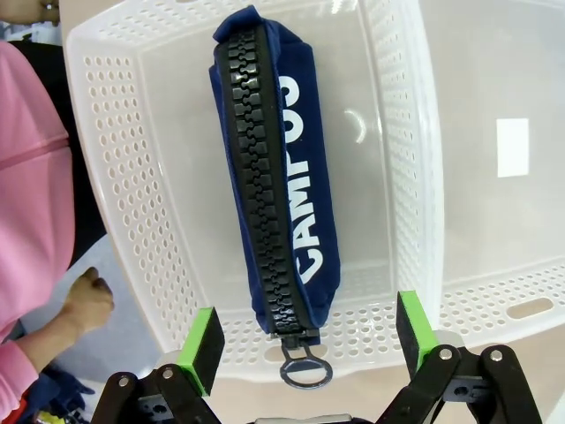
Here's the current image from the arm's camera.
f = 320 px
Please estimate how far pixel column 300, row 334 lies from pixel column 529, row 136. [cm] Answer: 25.2
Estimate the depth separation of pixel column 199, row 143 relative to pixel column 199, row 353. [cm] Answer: 14.3
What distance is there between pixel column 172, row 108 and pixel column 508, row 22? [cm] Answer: 29.2
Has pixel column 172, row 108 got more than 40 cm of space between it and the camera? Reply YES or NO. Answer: NO
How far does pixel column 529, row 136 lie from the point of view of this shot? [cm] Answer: 21.6
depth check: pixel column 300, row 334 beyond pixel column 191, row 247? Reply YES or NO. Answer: NO
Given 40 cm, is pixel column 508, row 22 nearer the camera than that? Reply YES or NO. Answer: YES
